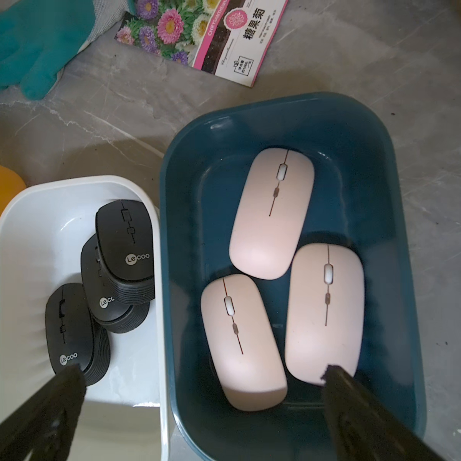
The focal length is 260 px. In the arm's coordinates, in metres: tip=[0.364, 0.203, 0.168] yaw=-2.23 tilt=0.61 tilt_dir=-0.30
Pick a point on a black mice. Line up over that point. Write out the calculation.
Black mice: at (77, 338)
Where the gripper would land: (231, 310)
Gap right in the picture ≈ -0.149 m
Gap up in the picture ≈ -0.032 m
Picture right, in the arm's axes = (cos(yaw), sin(yaw)) = (cos(-2.23), sin(-2.23)) = (-0.612, -0.790)
Picture up, in the arm's axes = (-sin(yaw), cos(yaw)) = (0.790, -0.612)
Move = gap right × picture right + gap up × picture up = -0.149 × (-0.612, -0.790) + (-0.032) × (0.790, -0.612) = (0.066, 0.137) m
New position = tip + move = (0.364, 0.203) + (0.066, 0.137) = (0.430, 0.340) m
Distance to move = √(0.066² + 0.137²) = 0.152 m
Already lined up (within 0.02 m)? 0.152 ≥ 0.02, so no
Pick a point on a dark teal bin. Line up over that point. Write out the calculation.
Dark teal bin: at (323, 125)
Where the gripper would land: (231, 310)
Gap right in the picture ≈ 0.075 m
Gap up in the picture ≈ 0.139 m
Picture right, in the arm's axes = (cos(yaw), sin(yaw)) = (cos(-2.23), sin(-2.23)) = (-0.612, -0.790)
Picture up, in the arm's axes = (-sin(yaw), cos(yaw)) = (0.790, -0.612)
Move = gap right × picture right + gap up × picture up = 0.075 × (-0.612, -0.790) + 0.139 × (0.790, -0.612) = (0.064, -0.144) m
New position = tip + move = (0.364, 0.203) + (0.064, -0.144) = (0.428, 0.059) m
Distance to move = √(0.064² + (-0.144)²) = 0.158 m
Already lined up (within 0.02 m)? 0.158 ≥ 0.02, so no
